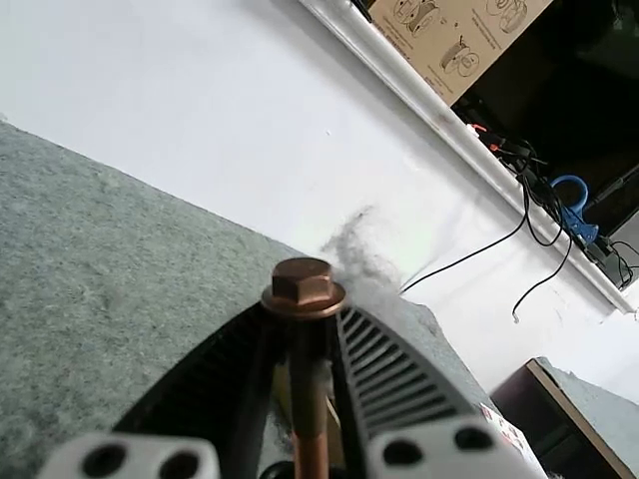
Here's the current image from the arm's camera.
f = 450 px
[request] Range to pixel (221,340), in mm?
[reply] 103 millimeters
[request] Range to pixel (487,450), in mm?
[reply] 70 millimeters
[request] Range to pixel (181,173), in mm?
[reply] 482 millimeters
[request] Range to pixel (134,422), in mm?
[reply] 80 millimeters
